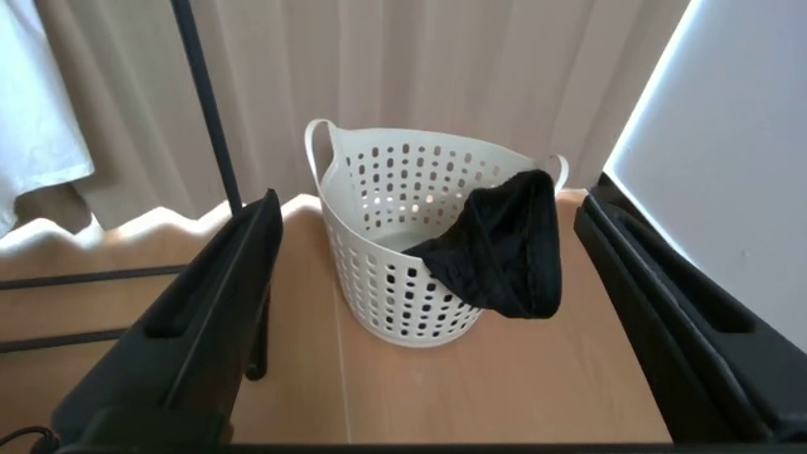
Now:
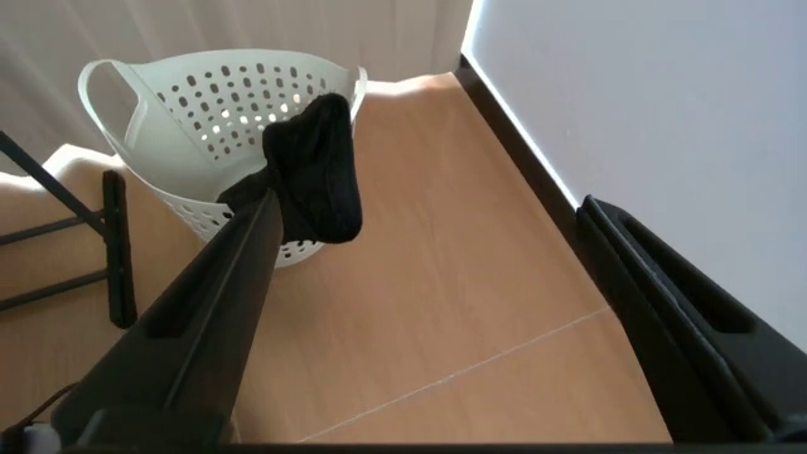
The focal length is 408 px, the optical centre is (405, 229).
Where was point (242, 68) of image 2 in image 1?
[421, 148]
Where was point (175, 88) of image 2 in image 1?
[361, 156]
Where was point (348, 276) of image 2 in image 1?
[488, 372]
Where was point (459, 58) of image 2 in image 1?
[599, 176]
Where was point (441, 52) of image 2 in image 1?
[585, 167]
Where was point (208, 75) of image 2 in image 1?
[390, 149]
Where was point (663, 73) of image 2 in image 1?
out of view
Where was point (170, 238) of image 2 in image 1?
[308, 298]
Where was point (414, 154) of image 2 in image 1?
hidden
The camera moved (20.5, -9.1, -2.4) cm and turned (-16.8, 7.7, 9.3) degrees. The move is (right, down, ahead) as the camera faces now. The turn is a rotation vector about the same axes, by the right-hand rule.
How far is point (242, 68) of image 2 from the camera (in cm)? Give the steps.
Same point in image 1: (421, 148)
Lens distortion: small
Corrected for the turn = (421, 148) rotated by (16.8, -7.7, -9.3) degrees = (339, 14)
Disparity in x = 339 - 242 = 97 px
Pixels from centre = 339 - 405 = -66 px
Depth = (focal length * move right - pixels from centre * move ahead) / disparity = (408 * 20.5 - (-66) * (-2.4)) / 97 = (8364 - 158.4) / 97 = 8205.6 / 97 = 84.6 cm
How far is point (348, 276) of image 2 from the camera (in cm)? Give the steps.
Same point in image 1: (488, 372)
Lens distortion: small
Corrected for the turn = (488, 372) rotated by (16.8, -7.7, -9.3) degrees = (440, 236)
Disparity in x = 440 - 348 = 92 px
Pixels from centre = 440 - 405 = 35 px
Depth = (focal length * move right - pixels from centre * move ahead) / disparity = (408 * 20.5 - 35 * (-2.4)) / 92 = (8364 - (-84)) / 92 = 8448 / 92 = 91.8 cm
